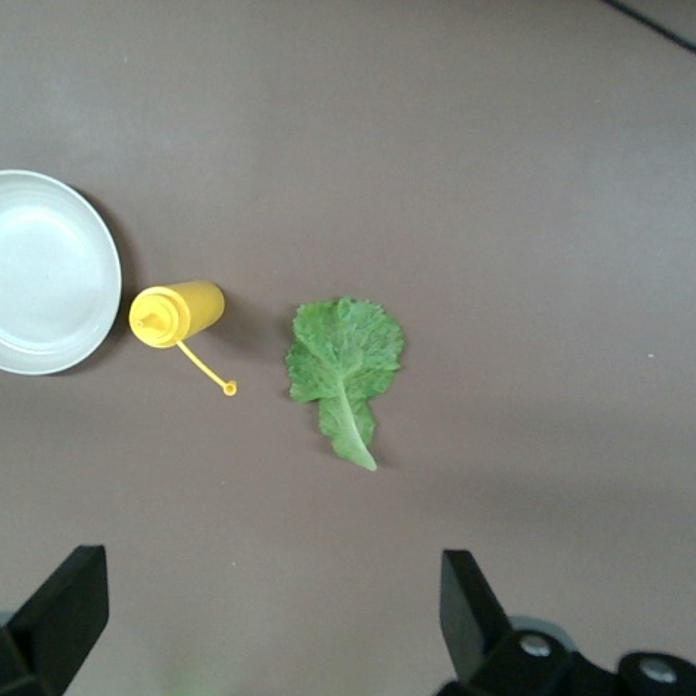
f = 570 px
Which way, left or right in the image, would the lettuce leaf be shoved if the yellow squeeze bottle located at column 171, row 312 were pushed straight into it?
right

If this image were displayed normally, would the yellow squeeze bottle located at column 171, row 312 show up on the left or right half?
left

